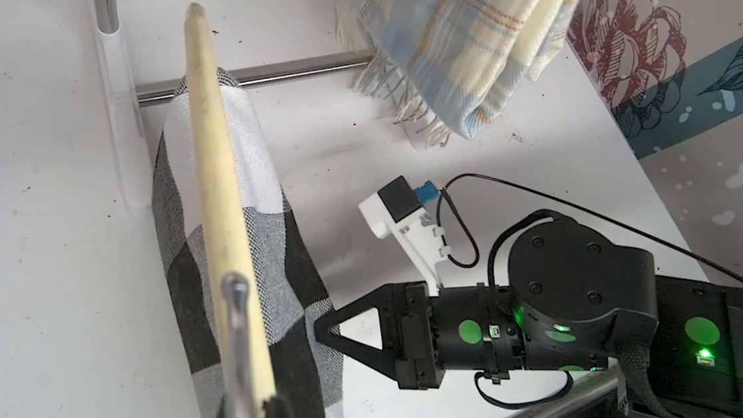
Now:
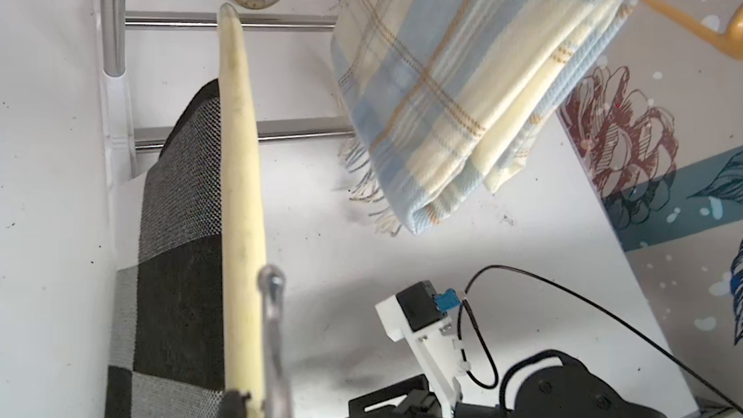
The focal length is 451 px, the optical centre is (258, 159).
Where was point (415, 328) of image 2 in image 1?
moved
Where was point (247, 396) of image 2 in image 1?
moved
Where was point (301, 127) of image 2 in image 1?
[300, 67]
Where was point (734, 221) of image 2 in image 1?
out of view
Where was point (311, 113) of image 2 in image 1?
[310, 52]
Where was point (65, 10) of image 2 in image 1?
out of view
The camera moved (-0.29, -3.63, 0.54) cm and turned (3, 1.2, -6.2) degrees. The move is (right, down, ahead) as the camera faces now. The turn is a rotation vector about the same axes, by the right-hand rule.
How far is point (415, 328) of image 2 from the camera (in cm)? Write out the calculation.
In image 1: it moved, so can't triangulate
Depth by eye ≈ 35.9 cm
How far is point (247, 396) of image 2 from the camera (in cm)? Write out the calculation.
In image 1: it moved, so can't triangulate
Depth by eye ≈ 8.9 cm
